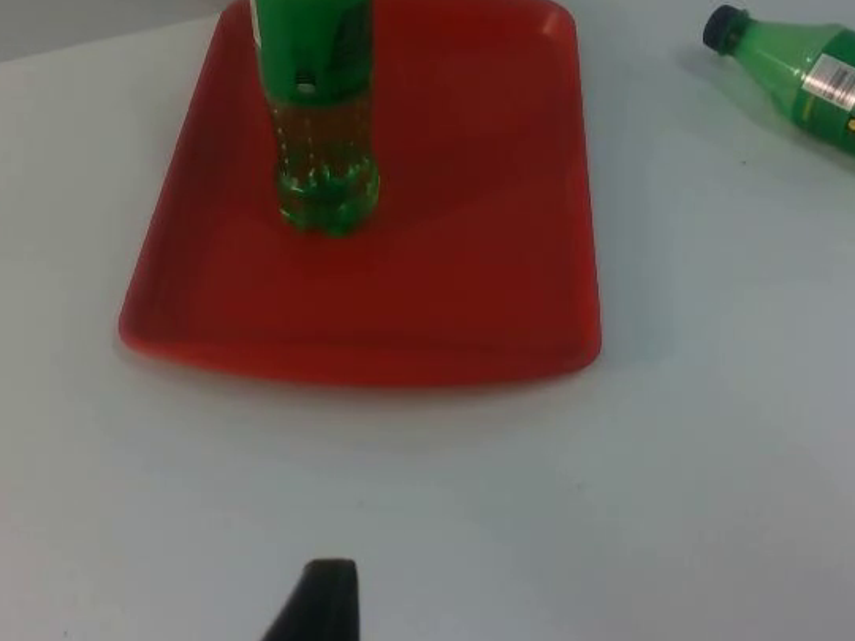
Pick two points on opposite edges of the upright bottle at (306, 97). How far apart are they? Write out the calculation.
True size ~ 5.5 cm
Endpoints: (267, 99), (371, 96)
Size in pixels = sqrt((371 - 267)**2 + (99 - 96)**2) = 104 px
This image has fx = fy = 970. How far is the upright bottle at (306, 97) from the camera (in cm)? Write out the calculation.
Distance from the camera = focal length * true size / size in pixels = 970 * 5.5 / 104 = 51.3 cm
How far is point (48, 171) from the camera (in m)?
0.618
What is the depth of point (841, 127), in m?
0.597
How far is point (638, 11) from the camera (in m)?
0.731
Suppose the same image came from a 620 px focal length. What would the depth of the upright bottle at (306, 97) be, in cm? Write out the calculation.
Distance from the camera = focal length * true size / size in pixels = 620 * 5.5 / 104 = 32.8 cm
